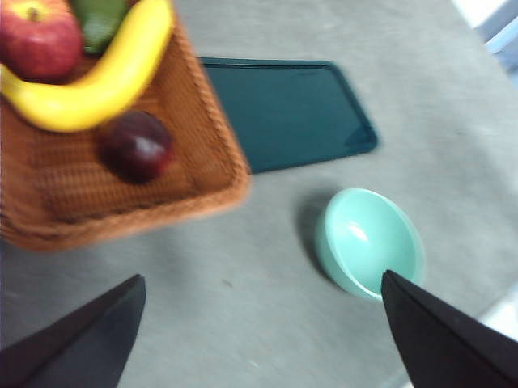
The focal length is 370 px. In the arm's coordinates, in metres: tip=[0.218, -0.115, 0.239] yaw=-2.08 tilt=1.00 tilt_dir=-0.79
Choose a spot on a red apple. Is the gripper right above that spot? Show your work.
Red apple: at (40, 39)
Where the gripper would land: (155, 372)
Offset right in the picture ≈ -0.142 m
Offset up in the picture ≈ 0.221 m
Picture right, in the arm's axes = (cos(yaw), sin(yaw)) = (cos(-2.08), sin(-2.08)) = (-0.487, -0.873)
Picture up, in the arm's axes = (-sin(yaw), cos(yaw)) = (0.873, -0.487)
Move = offset right * picture right + offset up * picture up = -0.142 * (-0.487, -0.873) + 0.221 * (0.873, -0.487) = (0.262, 0.016) m
New position = tip + move = (0.218, -0.115) + (0.262, 0.016) = (0.480, -0.099) m
Distance to move = sqrt(0.262^2 + 0.016^2) = 0.262 m
Lined up (within 0.02 m)? 0.262 >= 0.02, so no
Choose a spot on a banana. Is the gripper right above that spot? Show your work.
Banana: at (101, 77)
Where the gripper would land: (155, 372)
Offset right in the picture ≈ -0.095 m
Offset up in the picture ≈ 0.225 m
Picture right, in the arm's axes = (cos(yaw), sin(yaw)) = (cos(-2.08), sin(-2.08)) = (-0.487, -0.873)
Picture up, in the arm's axes = (-sin(yaw), cos(yaw)) = (0.873, -0.487)
Move = offset right * picture right + offset up * picture up = -0.095 * (-0.487, -0.873) + 0.225 * (0.873, -0.487) = (0.243, -0.027) m
New position = tip + move = (0.218, -0.115) + (0.243, -0.027) = (0.461, -0.142) m
Distance to move = sqrt(0.243^2 + (-0.027)^2) = 0.244 m
Lined up (within 0.02 m)? 0.244 >= 0.02, so no
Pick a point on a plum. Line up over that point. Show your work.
Plum: at (136, 145)
Where the gripper would land: (155, 372)
Offset right in the picture ≈ -0.054 m
Offset up in the picture ≈ 0.156 m
Picture right, in the arm's axes = (cos(yaw), sin(yaw)) = (cos(-2.08), sin(-2.08)) = (-0.487, -0.873)
Picture up, in the arm's axes = (-sin(yaw), cos(yaw)) = (0.873, -0.487)
Move = offset right * picture right + offset up * picture up = -0.054 * (-0.487, -0.873) + 0.156 * (0.873, -0.487) = (0.162, -0.029) m
New position = tip + move = (0.218, -0.115) + (0.162, -0.029) = (0.380, -0.144) m
Distance to move = sqrt(0.162^2 + (-0.029)^2) = 0.165 m
Lined up before the move (within 0.02 m)? 0.165 >= 0.02, so no
